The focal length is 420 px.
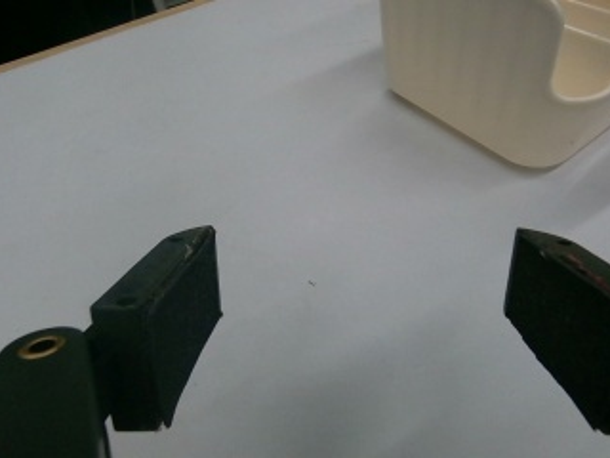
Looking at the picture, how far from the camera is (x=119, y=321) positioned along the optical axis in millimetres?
68

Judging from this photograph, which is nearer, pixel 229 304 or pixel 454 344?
pixel 454 344

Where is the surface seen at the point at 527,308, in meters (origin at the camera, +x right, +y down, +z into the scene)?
(0.051, 0.018, 0.092)

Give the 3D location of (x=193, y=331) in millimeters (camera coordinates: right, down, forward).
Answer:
(-23, 21, 87)

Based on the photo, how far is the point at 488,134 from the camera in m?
0.223

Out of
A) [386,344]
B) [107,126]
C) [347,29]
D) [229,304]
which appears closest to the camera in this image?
[386,344]

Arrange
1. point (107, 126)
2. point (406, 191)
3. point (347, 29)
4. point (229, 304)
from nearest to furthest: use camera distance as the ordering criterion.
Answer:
point (229, 304), point (406, 191), point (107, 126), point (347, 29)

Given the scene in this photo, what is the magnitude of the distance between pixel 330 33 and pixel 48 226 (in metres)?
0.263

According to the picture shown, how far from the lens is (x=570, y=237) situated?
0.191m

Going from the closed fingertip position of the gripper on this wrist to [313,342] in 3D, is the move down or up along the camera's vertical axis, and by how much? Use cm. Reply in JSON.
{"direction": "down", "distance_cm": 4.0}

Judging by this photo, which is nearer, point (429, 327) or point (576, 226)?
point (429, 327)

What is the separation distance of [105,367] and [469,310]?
0.148 meters

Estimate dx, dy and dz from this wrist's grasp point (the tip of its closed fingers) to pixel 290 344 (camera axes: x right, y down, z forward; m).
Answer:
(-0.021, 0.041, 0.063)

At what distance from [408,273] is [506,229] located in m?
0.055

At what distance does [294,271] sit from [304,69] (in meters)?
0.189

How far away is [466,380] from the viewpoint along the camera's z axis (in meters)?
0.156

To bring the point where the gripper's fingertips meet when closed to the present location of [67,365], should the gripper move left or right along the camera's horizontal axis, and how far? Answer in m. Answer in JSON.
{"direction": "left", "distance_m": 0.050}

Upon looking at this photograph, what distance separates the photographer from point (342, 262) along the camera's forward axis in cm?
20.0

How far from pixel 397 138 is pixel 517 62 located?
0.085 metres

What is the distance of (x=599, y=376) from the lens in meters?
0.071

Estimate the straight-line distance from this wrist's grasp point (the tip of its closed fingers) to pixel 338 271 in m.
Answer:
0.085

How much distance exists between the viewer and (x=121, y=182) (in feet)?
0.852

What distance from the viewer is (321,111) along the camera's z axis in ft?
0.928

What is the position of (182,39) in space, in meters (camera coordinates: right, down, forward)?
(-0.112, -0.173, 0.382)

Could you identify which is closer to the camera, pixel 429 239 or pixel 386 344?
pixel 386 344

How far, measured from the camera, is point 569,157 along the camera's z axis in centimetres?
21.8

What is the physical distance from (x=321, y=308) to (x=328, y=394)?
3.8 cm
